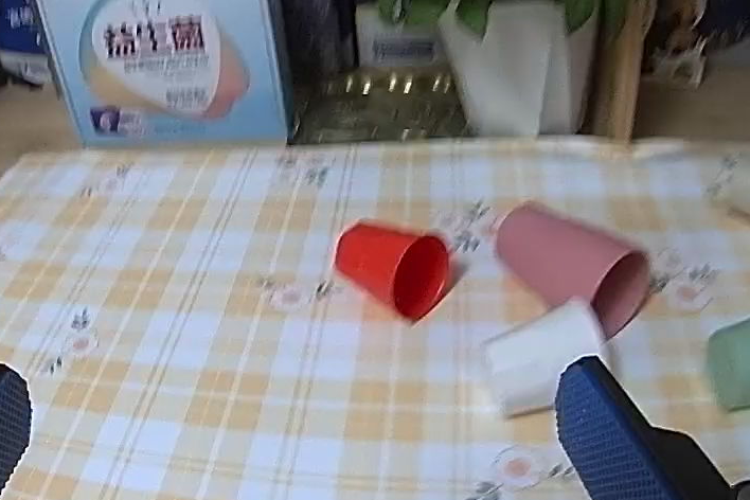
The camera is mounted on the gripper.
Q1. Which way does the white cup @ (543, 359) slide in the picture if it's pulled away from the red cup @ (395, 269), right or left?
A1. right

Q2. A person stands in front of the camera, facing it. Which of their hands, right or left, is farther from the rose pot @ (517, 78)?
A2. right

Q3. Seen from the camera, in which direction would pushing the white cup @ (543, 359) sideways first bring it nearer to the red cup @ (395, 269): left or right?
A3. left

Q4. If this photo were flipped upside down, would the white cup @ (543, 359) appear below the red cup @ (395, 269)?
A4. no

